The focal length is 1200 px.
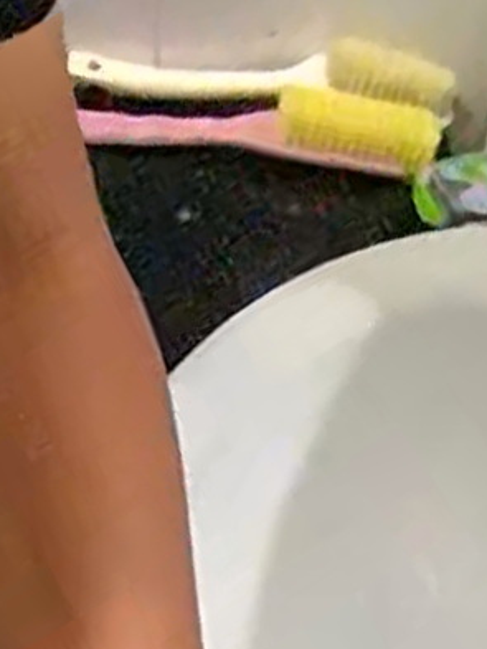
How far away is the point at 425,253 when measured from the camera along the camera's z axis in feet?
2.15

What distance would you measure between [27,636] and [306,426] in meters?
0.33

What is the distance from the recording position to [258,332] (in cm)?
66.3

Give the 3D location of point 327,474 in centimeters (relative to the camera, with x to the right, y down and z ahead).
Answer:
(4.6, 8.1, 64.7)

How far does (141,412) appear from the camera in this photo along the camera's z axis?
0.35 metres

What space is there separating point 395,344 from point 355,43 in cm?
17.0

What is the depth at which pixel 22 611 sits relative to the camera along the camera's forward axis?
33.7 centimetres

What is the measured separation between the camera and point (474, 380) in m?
0.64

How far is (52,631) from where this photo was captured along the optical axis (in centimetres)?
33.5

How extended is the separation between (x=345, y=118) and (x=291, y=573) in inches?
10.00

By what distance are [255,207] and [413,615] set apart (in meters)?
0.24

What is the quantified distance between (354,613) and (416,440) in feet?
0.32

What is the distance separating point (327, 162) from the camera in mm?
679

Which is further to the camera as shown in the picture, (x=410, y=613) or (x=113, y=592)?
(x=410, y=613)

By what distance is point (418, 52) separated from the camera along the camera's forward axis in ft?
2.27

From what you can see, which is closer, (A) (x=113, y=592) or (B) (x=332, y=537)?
(A) (x=113, y=592)

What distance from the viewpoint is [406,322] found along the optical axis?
0.65m

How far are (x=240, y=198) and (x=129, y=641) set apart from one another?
38.0 centimetres

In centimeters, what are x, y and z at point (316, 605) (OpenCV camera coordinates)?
(3.9, 14.8, 62.3)

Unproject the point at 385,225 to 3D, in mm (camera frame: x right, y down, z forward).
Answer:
(77, -53, 667)
